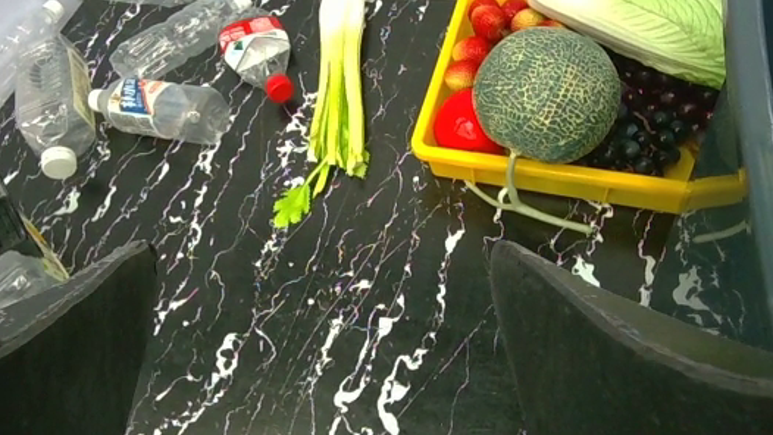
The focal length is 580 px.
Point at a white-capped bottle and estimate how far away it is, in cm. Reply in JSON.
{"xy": [53, 87], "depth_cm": 75.1}
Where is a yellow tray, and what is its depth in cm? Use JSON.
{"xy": [673, 194], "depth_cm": 49.9}
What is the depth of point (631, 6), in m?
0.510
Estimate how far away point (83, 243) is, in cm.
69.3
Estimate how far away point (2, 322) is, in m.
0.091
